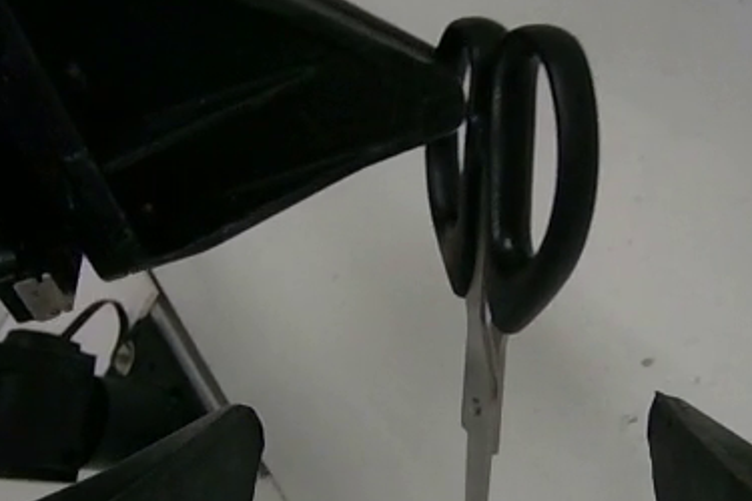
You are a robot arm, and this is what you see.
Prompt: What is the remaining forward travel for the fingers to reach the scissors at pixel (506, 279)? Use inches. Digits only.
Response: 1.0

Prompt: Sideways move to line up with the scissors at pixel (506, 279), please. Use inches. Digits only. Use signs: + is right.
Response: 0.4

